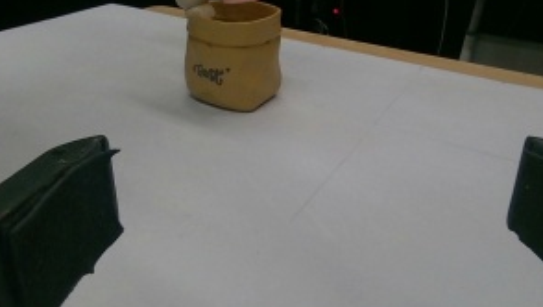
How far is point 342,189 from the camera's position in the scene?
0.827 feet

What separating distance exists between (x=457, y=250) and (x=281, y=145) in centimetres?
13.8

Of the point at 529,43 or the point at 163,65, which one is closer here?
the point at 163,65

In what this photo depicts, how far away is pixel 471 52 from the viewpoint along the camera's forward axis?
1548mm

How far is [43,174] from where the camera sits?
0.228 feet

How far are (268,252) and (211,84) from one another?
169 millimetres

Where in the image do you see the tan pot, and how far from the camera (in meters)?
[233, 54], 0.311 meters

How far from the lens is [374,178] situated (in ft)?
0.857

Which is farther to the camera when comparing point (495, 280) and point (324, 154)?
point (324, 154)

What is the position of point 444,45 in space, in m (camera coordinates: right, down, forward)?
(0.714, -0.446, 1.625)

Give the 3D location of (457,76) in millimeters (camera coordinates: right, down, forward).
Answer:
(190, -78, 403)

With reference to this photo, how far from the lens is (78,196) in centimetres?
7.3

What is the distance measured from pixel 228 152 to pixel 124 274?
116 mm

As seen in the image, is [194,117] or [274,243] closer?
[274,243]

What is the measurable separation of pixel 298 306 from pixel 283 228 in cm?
5.0

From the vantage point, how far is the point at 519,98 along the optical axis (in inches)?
14.13

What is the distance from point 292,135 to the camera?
307 mm

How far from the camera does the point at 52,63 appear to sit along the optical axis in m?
0.436
